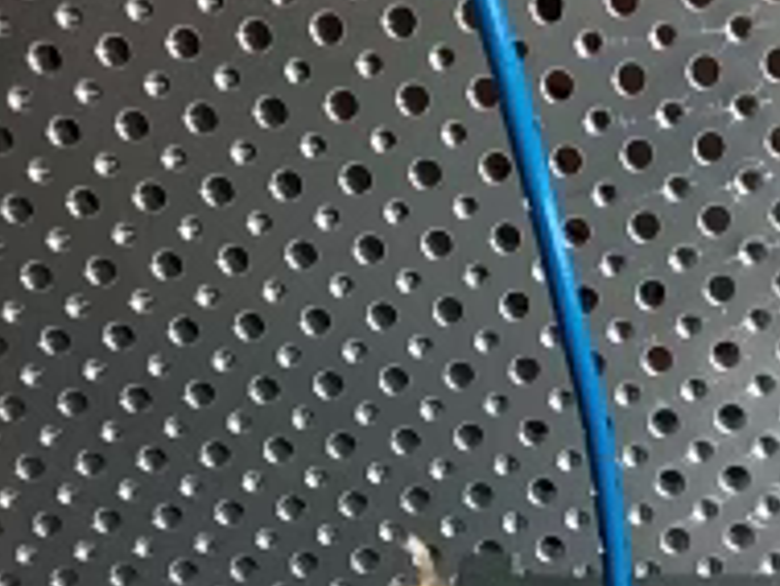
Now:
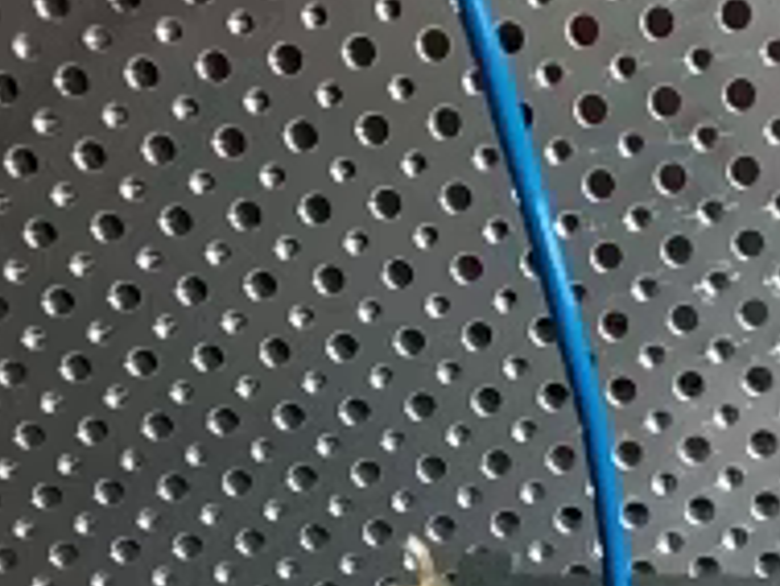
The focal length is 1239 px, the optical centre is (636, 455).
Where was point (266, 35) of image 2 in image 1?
[307, 4]
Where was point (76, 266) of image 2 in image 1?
[118, 235]
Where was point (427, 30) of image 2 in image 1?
[466, 0]
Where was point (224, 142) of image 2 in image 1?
[266, 112]
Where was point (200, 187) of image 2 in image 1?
[241, 157]
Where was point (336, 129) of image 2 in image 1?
[376, 100]
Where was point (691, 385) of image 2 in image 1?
[727, 355]
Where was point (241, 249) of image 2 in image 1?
[282, 219]
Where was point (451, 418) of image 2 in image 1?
[489, 387]
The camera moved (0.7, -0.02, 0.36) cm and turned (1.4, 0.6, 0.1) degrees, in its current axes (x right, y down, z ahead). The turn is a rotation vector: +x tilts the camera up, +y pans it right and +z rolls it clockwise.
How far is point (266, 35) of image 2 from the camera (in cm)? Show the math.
Same point in image 1: (307, 4)
Lens distortion: small
Corrected for the turn = (307, 4) rotated by (-1.4, -0.6, -0.1) degrees = (295, 37)
Parallax in x = 295 − 266 = 29 px
Pixels from centre = 295 − 636 = -341 px
Depth = (focal length × move right − pixels from centre × move ahead) / parallax = (1239 × 0.7 − (-341) × 0.36) / 29 = (867.3 − (-122.76)) / 29 = 990.06 / 29 = 34.1 cm
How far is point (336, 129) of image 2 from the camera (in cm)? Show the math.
Same point in image 1: (376, 100)
Lens distortion: small
Corrected for the turn = (376, 100) rotated by (-1.4, -0.6, -0.1) degrees = (364, 132)
Parallax in x = 364 − 336 = 28 px
Pixels from centre = 364 − 636 = -272 px
Depth = (focal length × move right − pixels from centre × move ahead) / parallax = (1239 × 0.7 − (-272) × 0.36) / 28 = (867.3 − (-97.92)) / 28 = 965.22 / 28 = 34.5 cm
